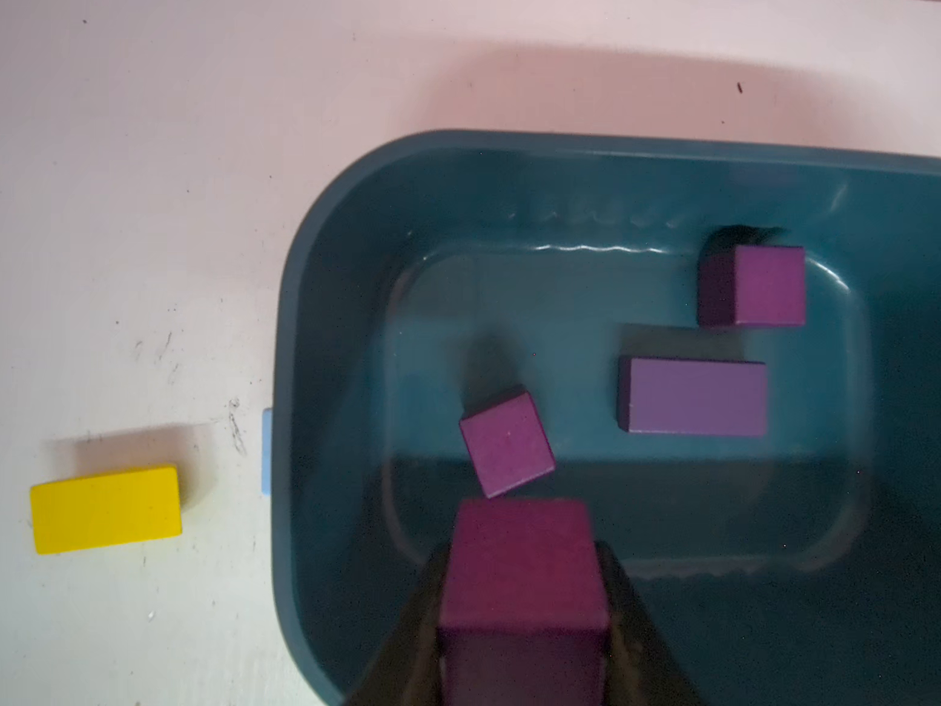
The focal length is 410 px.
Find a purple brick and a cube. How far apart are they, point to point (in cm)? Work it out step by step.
Purple brick: at (675, 396), depth ≈ 16.6 cm
Cube: at (525, 603), depth ≈ 7.4 cm
Offset across the image ≈ 6.7 cm
Depth offset = 16.6 − 7.4 = 9.2 cm
Distance = √(offset across the image² + depth offset²) = √(6.7² + 9.2²) = 11.4 cm
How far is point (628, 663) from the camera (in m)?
0.062
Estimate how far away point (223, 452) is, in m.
0.171
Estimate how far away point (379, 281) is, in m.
0.162
